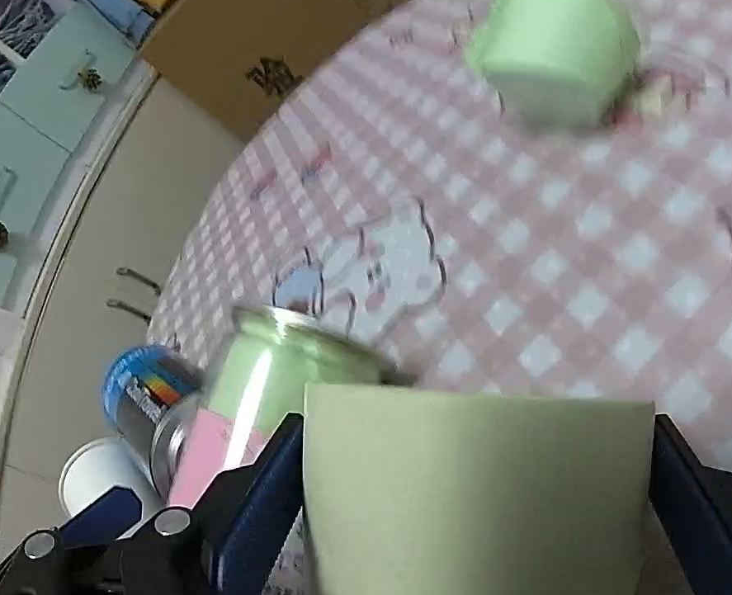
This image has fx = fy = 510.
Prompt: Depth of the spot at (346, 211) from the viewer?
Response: The spot at (346, 211) sits about 289 mm away.

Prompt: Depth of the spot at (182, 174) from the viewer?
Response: The spot at (182, 174) sits about 1084 mm away.

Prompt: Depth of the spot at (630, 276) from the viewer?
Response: The spot at (630, 276) sits about 153 mm away.

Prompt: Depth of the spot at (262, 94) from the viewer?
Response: The spot at (262, 94) sits about 1084 mm away.

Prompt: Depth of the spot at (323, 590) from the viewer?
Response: The spot at (323, 590) sits about 92 mm away.

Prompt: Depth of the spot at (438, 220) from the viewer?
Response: The spot at (438, 220) sits about 231 mm away.

